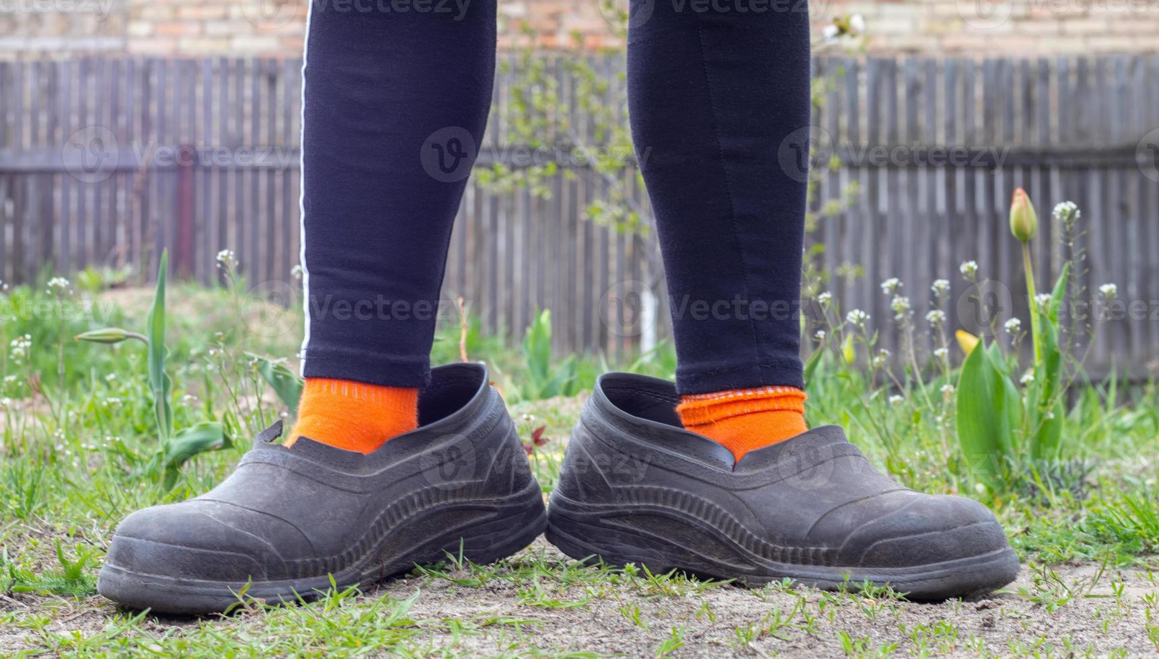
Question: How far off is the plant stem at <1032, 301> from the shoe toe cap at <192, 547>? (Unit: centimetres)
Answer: Roughly 69.2 centimetres.

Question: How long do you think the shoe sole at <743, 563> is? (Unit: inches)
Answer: It comes to about 10.9 inches.

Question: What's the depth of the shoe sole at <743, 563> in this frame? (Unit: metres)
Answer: About 0.811 metres.

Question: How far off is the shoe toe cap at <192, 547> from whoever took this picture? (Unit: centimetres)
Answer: Depth: 74.2 centimetres.

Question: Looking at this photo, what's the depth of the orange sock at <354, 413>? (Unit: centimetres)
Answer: I'd say 81.2 centimetres.

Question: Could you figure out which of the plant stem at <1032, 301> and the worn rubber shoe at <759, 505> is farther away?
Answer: The plant stem.

